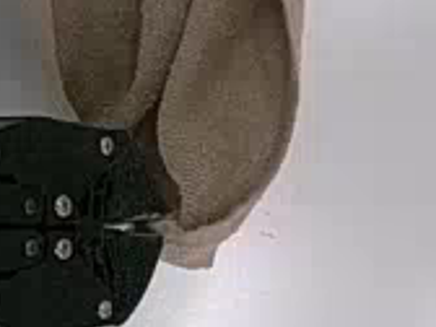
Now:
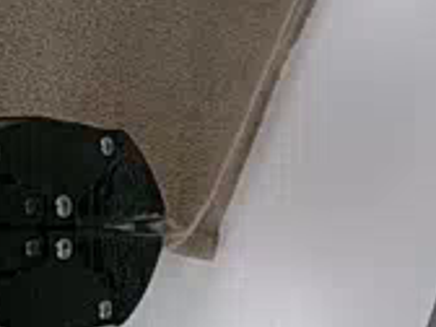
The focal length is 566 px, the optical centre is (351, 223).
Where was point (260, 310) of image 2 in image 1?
[404, 224]
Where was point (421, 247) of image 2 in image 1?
out of view
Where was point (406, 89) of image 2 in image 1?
out of view
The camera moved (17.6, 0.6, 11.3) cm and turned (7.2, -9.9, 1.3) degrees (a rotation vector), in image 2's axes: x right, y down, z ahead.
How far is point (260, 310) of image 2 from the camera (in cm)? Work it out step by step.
Same point in image 1: (404, 224)
Lens distortion: small
With the camera's turn undone = (404, 224) rotated by (-7.2, 9.9, -1.3) degrees = (507, 294)
Shift in x = 507 − 260 = 247 px
Pixels from centre = 507 − 351 = 156 px
Depth = (focal length × move right − pixels from centre × move ahead) ÷ shift = (566 × 17.6 − 156 × 11.3) ÷ 247 = (9961.6 − 1762.8) ÷ 247 = 8198.8 ÷ 247 = 33.2 cm
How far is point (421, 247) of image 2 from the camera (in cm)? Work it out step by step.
Same point in image 1: out of view, so can't triangulate
Depth ≈ 39.8 cm
